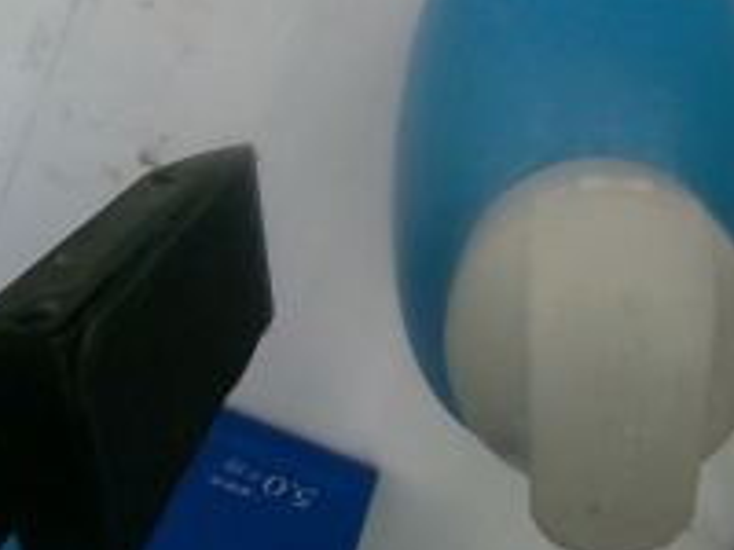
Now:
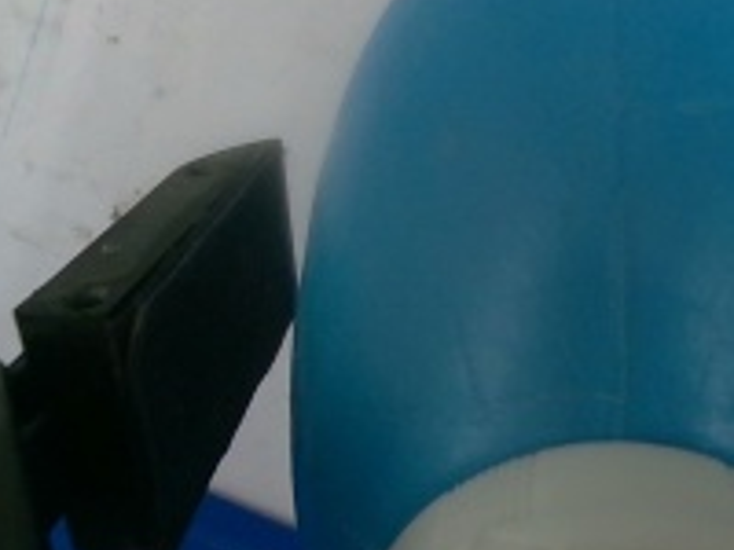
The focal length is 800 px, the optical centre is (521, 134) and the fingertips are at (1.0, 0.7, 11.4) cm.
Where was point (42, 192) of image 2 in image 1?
[77, 138]
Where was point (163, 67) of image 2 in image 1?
[190, 29]
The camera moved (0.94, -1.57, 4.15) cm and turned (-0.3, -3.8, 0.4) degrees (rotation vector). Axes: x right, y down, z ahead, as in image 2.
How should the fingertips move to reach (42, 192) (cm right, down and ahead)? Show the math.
Same point in image 1: (77, 138)
Lens distortion: small
Corrected for the turn = (77, 138) rotated by (0.3, 3.8, -0.4) degrees = (144, 137)
Parallax in x = 144 - 42 = 102 px
Pixels from centre = 144 - 521 = -377 px
Depth = (focal length × move right - pixels from centre × move ahead) / parallax = (800 × 0.94 - (-377) × 4.15) / 102 = (752 - (-1564.55)) / 102 = 2316.55 / 102 = 22.7 cm
Right of the camera ≈ -13.8 cm
Down from the camera ≈ 1.7 cm
From the fingertips = (right, down, depth) - fingertips = (-13.8, 1.7, 22.7) - (1.0, 0.7, 11.4) = (-14.8, 1.0, 11.3) cm
Would closing now pinch that exact spot? no
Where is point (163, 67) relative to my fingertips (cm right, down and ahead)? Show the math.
Same point in image 1: (190, 29)
Lens distortion: small
Corrected for the turn = (190, 29) rotated by (0.3, 3.8, -0.4) degrees = (250, 29)
Parallax in x = 250 - 163 = 87 px
Pixels from centre = 250 - 521 = -271 px
Depth = (focal length × move right - pixels from centre × move ahead) / parallax = (800 × 0.94 - (-271) × 4.15) / 87 = (752 - (-1124.65)) / 87 = 1876.65 / 87 = 21.6 cm
Right of the camera = (x - centre x) × depth / focal length = (163 - 521) × 21.6 / 800 = -9.7 cm
Down from the camera = (y - centre y) × depth / focal length = (67 - 134) × 21.6 / 800 = -1.8 cm
From the fingertips = (right, down, depth) - fingertips = (-9.7, -1.8, 21.6) - (1.0, 0.7, 11.4) = (-10.7, -2.5, 10.2) cm
Would closing now pinch that exact spot? no
